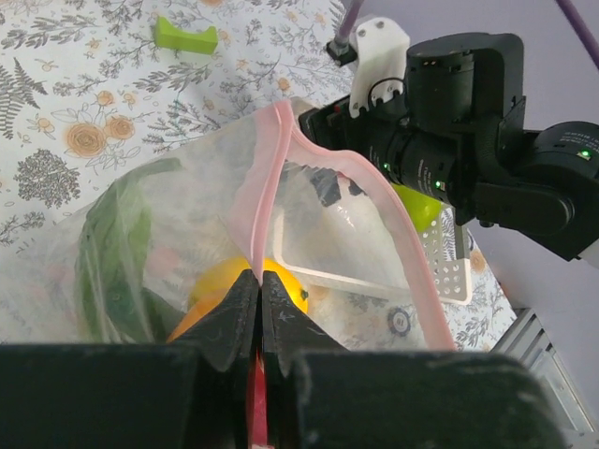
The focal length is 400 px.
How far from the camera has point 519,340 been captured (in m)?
0.71

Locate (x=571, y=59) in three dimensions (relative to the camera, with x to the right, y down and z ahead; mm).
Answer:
(353, -216, 555)

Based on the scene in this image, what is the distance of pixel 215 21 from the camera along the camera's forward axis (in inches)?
21.75

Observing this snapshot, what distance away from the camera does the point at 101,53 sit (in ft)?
1.48

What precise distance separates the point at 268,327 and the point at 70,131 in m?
0.42

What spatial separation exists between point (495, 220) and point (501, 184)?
28mm

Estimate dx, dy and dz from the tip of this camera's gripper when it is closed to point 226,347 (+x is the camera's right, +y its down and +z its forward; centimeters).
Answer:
(0.1, 0.4, -7.1)

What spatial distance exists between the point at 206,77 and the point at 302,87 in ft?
0.50

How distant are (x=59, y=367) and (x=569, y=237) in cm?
30.3

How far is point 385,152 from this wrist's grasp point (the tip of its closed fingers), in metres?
0.23

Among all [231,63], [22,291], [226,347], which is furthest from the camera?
[231,63]

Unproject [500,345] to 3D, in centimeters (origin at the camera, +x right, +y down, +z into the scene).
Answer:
(32.6, 19.8, 68.1)

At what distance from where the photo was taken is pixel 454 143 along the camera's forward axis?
0.29m

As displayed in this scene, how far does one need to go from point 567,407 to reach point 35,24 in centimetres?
97.7

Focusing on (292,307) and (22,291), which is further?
(22,291)

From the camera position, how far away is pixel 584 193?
249mm

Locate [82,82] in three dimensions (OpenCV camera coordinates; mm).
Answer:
(-244, -160, 431)

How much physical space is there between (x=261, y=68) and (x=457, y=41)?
35.6 centimetres

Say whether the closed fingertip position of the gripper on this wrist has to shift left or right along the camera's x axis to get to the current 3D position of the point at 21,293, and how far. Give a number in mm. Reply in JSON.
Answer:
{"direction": "left", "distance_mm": 243}

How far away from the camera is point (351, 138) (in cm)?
36.3

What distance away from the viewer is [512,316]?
0.72 m

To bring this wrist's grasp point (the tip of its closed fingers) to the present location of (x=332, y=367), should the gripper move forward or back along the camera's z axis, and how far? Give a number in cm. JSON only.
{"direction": "back", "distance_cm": 11.5}

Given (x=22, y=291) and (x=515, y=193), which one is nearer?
(x=515, y=193)

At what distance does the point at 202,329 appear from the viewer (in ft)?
0.29

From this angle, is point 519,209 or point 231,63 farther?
point 231,63

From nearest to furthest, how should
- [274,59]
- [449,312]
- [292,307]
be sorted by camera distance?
[292,307]
[274,59]
[449,312]

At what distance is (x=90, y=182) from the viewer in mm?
408
